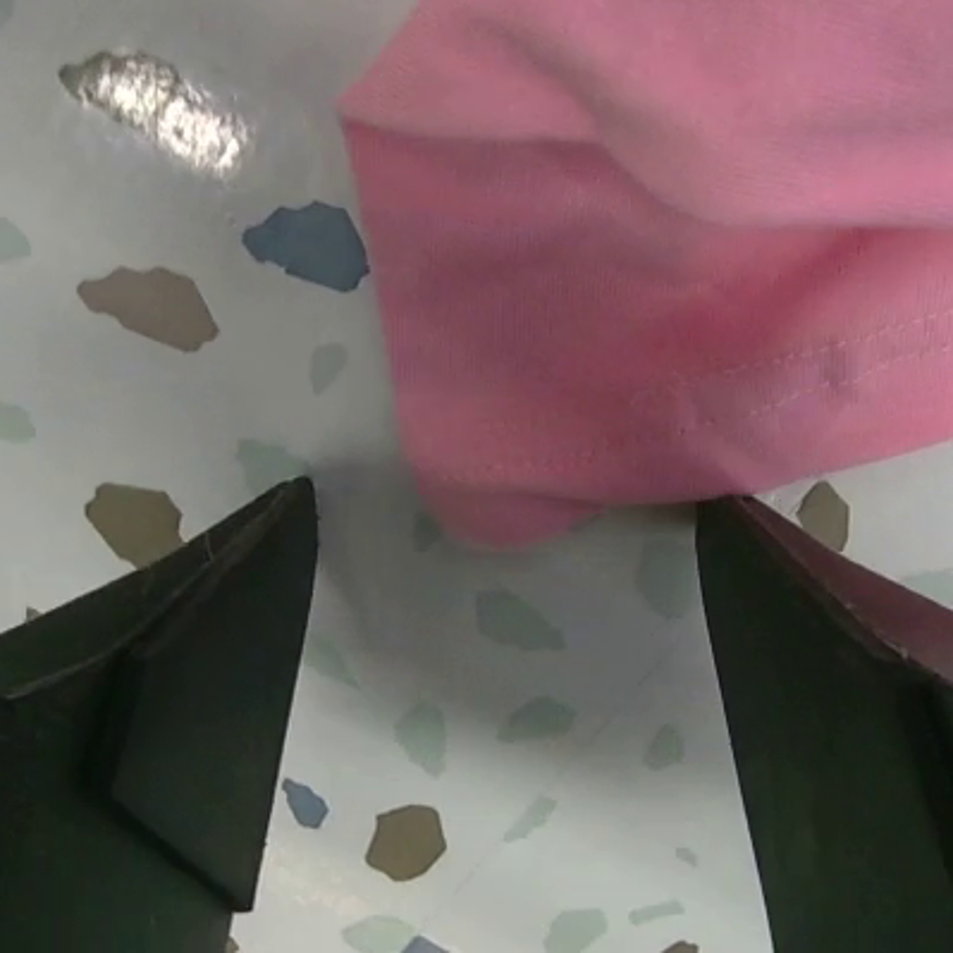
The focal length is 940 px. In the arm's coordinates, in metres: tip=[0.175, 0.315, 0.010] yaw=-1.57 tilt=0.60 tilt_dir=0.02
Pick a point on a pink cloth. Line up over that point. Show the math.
Pink cloth: pixel (767, 146)
Going straight down, the gripper lands at: (504, 507)
Error right in the image ≈ 0.026 m
Error up in the image ≈ 0.056 m
Image right, in the arm's axes = (cos(yaw), sin(yaw)) = (cos(-1.57), sin(-1.57)) = (0.001, -1.000)
Image up, in the arm's axes = (-sin(yaw), cos(yaw)) = (1.000, 0.001)
Move = error right × image right + error up × image up = 0.026 × (0.001, -1.000) + 0.056 × (1.000, 0.001) = (0.056, -0.026) m
Target = tip + move = (0.175, 0.315) + (0.056, -0.026) = (0.231, 0.289) m
Length of the move = √(0.056² + (-0.026)²) = 0.062 m
Already lined up (within 0.02 m)? 0.062 ≥ 0.02, so no
